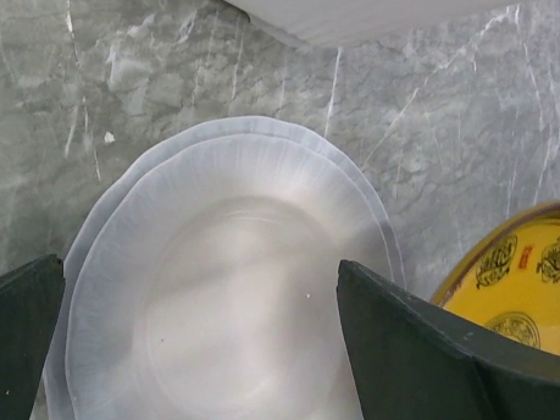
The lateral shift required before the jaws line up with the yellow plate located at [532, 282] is 139 mm to the right.
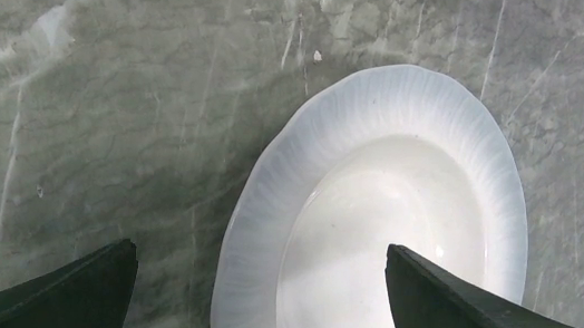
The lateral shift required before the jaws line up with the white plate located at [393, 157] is 66 mm to the right.
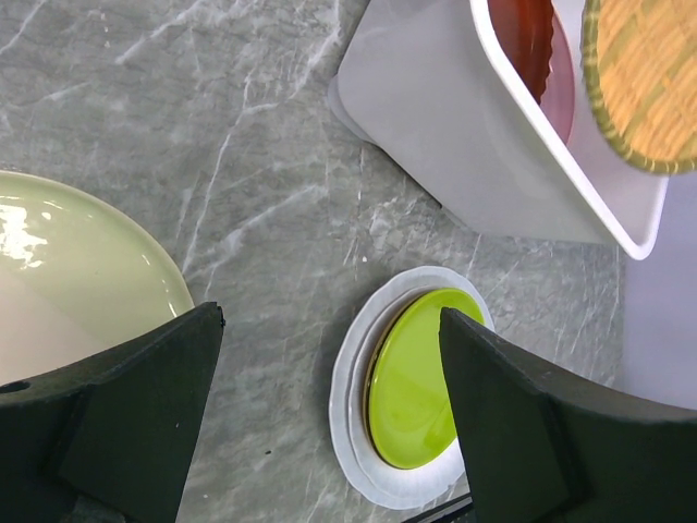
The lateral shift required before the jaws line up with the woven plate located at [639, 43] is 166 mm to the right.
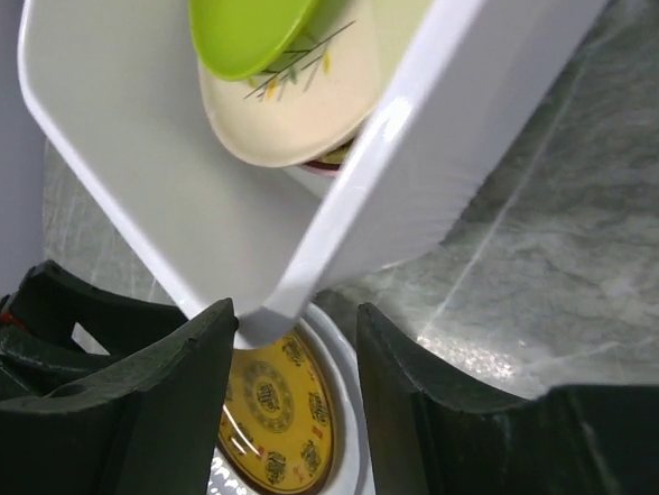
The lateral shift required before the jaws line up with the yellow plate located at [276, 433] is 20 mm to the left.
